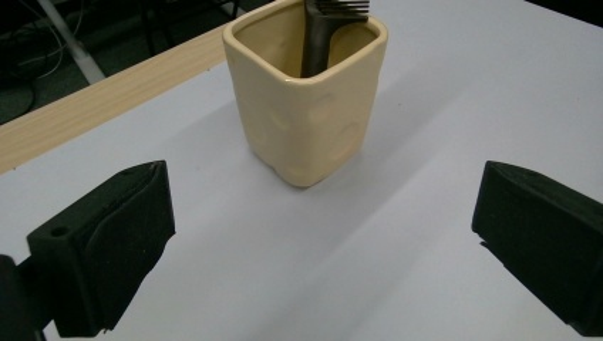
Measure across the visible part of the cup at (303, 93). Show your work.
Real size ≈ 9.5 cm
Edges: (235, 93), (374, 93)
Size in pixels = 374 - 235 = 139 px
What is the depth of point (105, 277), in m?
0.064
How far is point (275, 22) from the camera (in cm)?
21.4
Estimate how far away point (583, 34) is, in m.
0.374
